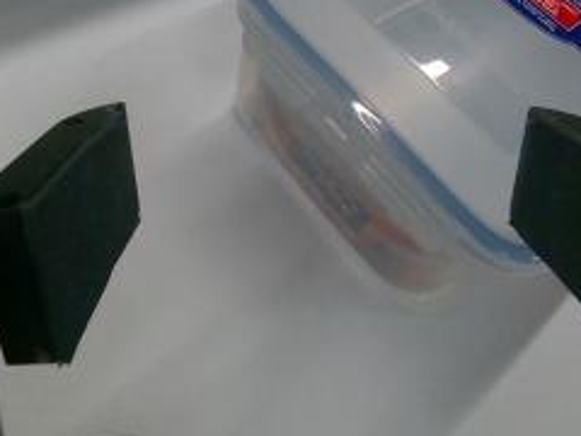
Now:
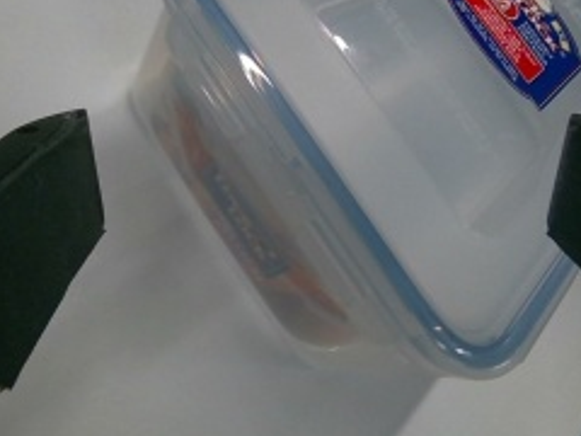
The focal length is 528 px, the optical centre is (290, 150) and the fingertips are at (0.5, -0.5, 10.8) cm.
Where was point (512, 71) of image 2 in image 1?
[549, 23]
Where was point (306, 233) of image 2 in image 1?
[368, 174]
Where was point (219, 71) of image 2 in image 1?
[282, 59]
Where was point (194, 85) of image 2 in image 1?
[270, 77]
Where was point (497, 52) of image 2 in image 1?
[532, 9]
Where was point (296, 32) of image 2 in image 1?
[341, 22]
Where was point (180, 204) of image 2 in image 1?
[281, 185]
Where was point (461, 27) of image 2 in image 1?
out of view
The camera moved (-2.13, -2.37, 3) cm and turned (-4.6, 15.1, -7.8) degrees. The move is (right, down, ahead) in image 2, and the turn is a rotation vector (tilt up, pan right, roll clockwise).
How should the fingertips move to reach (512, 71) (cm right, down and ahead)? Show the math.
Same point in image 1: (549, 23)
Lens distortion: small
Without the rotation = (549, 23) rotated by (4.6, -15.1, 7.8) degrees = (412, 16)
Parallax in x = 412 - 512 = -100 px
Pixels from centre = 412 - 290 = 122 px
Depth = (focal length * move right - pixels from centre * move ahead) / parallax = (528 * (-2.13) - 122 * 3) / (-100) = (-1124.64 - 366) / (-100) = -1490.64 / (-100) = 14.9 cm
Right of the camera = (x - centre x) * depth / focal length = (512 - 290) * 14.9 / 528 = 6.3 cm
Down from the camera = (y - centre y) * depth / focal length = (71 - 150) * 14.9 / 528 = -2.2 cm
From the fingertips = (right, down, depth) - fingertips = (6.3, -2.2, 14.9) - (0.5, -0.5, 10.8) = (5.8, -1.7, 4.1) cm
Between the fingers? no
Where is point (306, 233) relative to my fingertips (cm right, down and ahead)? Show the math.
Same point in image 1: (368, 174)
Lens distortion: small
Without the rotation = (368, 174) rotated by (4.6, -15.1, 7.8) degrees = (227, 132)
Parallax in y = 132 - 233 = -101 px
Pixels from centre = 132 - 150 = -18 px
Depth = (focal length * move down - pixels from centre * move ahead) / parallax = (528 * (-2.37) - (-18) * 3) / (-101) = (-1251.36 - (-54)) / (-101) = -1197.36 / (-101) = 11.9 cm
Right of the camera = (x - centre x) * depth / focal length = (306 - 290) * 11.9 / 528 = 0.4 cm
Down from the camera = (y - centre y) * depth / focal length = (233 - 150) * 11.9 / 528 = 1.9 cm
From the fingertips = (right, down, depth) - fingertips = (0.4, 1.9, 11.9) - (0.5, -0.5, 10.8) = (-0.1, 2.4, 1.1) cm
Between the fingers? no
